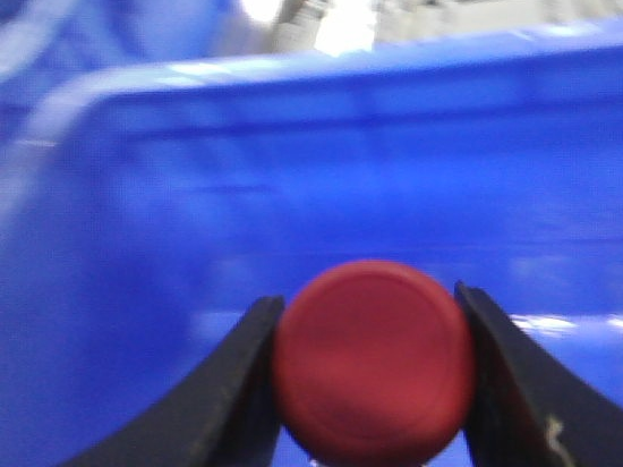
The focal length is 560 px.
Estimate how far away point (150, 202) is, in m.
0.315
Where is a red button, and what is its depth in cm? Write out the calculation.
Location: (374, 362)
Edges: (273, 363), (474, 363)
Apparent size = 474 - 273 = 201 px
Actual size ≈ 3.5 cm
Depth = focal length · actual size / apparent size = 560 · 3.5 / 201 = 9.8 cm
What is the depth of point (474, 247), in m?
0.351
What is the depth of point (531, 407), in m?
0.072
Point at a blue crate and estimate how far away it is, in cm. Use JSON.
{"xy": [539, 166], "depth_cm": 27.9}
